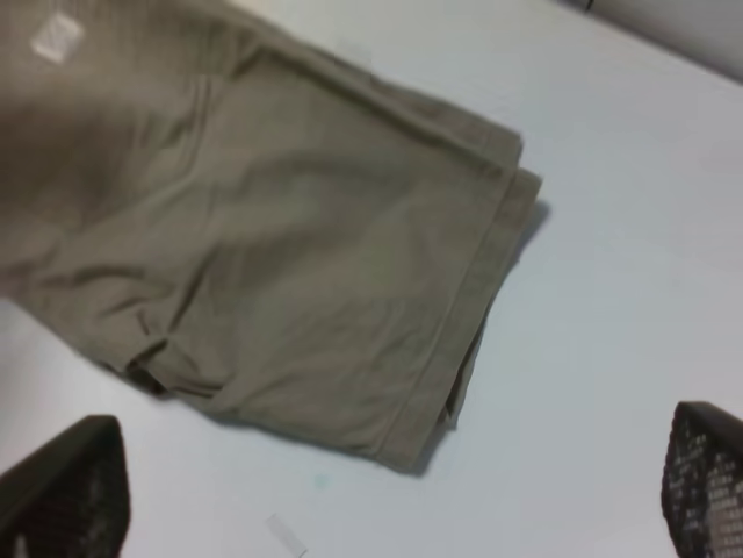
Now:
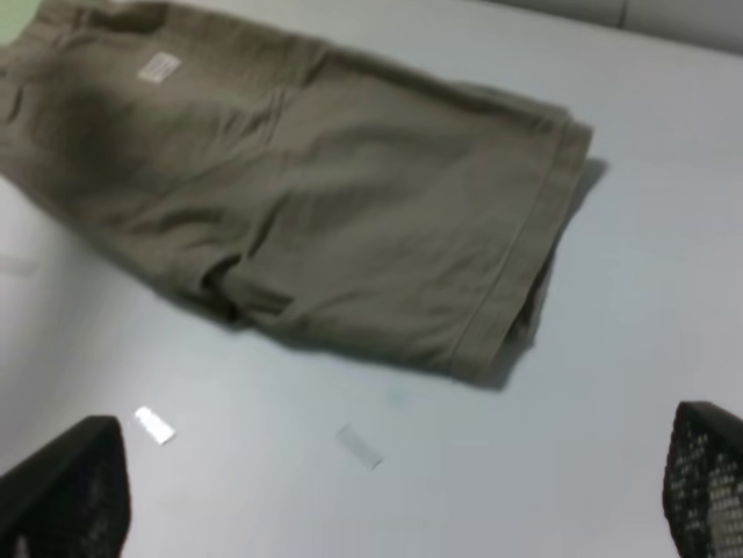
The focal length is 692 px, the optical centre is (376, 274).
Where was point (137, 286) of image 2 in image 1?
[51, 338]
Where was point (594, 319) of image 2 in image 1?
[516, 399]
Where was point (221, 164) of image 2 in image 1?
[139, 192]
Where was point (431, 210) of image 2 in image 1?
[368, 268]
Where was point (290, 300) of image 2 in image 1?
[221, 386]
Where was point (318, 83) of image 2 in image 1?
[250, 81]
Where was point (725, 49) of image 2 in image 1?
[690, 57]
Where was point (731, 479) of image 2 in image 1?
on the gripper
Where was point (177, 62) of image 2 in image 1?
[80, 32]
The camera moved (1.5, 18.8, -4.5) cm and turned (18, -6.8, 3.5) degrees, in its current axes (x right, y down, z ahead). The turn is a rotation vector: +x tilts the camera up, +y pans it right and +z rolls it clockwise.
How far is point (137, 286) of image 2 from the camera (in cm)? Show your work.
Same point in image 1: (51, 338)
Lens distortion: small
With the camera's turn undone = (51, 338) rotated by (-18, 6.8, -3.5) degrees = (135, 582)
Disparity in y = 582 − 286 = 296 px
Pixels from centre = 582 − 274 = 308 px
Depth = (focal length × move down − pixels from centre × move ahead) ÷ disparity = (692 × 18.8 − 308 × (-4.5)) ÷ 296 = (13009.6 − (-1386)) ÷ 296 = 14395.6 ÷ 296 = 48.6 cm
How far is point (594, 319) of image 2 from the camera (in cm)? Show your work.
Same point in image 1: (516, 399)
Lens distortion: small
With the camera's turn undone = (516, 399) rotated by (-18, 6.8, -3.5) degrees = (643, 642)
Disparity in y = 642 − 319 = 323 px
Pixels from centre = 642 − 274 = 368 px
Depth = (focal length × move down − pixels from centre × move ahead) ÷ disparity = (692 × 18.8 − 368 × (-4.5)) ÷ 323 = (13009.6 − (-1656)) ÷ 323 = 14665.6 ÷ 323 = 45.4 cm
